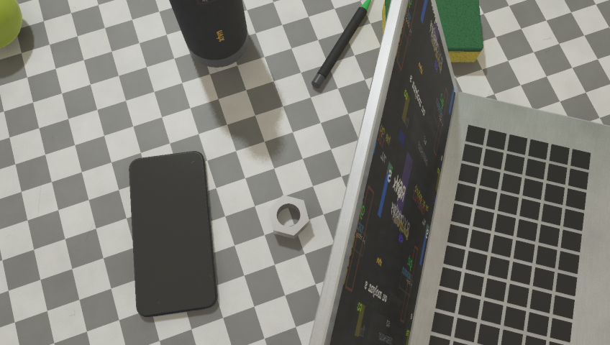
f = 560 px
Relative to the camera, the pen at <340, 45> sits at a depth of 53.5 cm.
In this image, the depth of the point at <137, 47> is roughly 54.5 cm.
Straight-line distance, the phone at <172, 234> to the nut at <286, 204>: 10.2 cm.
